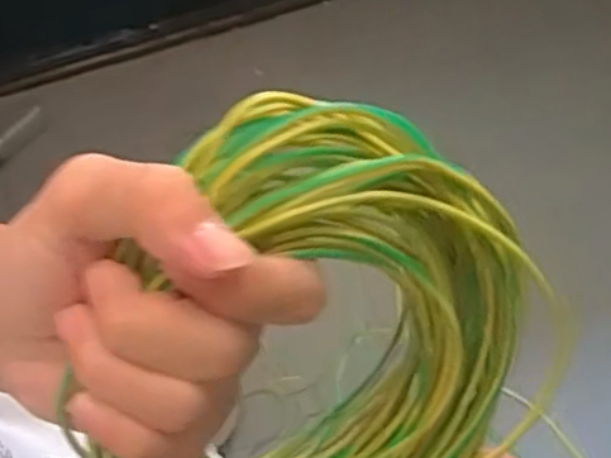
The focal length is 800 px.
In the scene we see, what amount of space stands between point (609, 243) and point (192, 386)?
2029 mm

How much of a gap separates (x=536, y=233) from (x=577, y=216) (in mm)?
108

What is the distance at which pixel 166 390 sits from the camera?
19.1 cm

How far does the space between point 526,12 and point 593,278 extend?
0.690 meters

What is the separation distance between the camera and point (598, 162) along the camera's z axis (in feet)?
6.648

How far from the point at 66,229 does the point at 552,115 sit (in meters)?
1.952

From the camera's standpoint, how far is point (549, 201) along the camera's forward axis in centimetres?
211.2

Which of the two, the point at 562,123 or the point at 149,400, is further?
the point at 562,123

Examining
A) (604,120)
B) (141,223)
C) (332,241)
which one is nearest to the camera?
(141,223)

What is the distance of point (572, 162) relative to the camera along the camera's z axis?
2.050 metres

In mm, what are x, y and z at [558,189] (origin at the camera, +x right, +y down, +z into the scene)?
(634, -98, 2089)

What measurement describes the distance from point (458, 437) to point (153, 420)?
0.318ft

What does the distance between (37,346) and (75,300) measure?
0.022m

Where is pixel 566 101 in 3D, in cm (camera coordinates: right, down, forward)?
(61.6, -30.1, 198.2)

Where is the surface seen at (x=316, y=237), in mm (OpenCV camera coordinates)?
(3, 2, 205)

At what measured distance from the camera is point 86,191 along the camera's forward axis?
192 mm

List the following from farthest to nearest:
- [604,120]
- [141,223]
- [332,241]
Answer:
[604,120], [332,241], [141,223]

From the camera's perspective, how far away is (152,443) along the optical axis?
7.71 inches

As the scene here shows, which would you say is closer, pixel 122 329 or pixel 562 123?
pixel 122 329

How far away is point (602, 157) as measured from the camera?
6.604 feet

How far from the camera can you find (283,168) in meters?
0.197

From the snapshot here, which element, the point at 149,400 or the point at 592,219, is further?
the point at 592,219

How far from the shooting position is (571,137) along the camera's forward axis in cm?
202.2
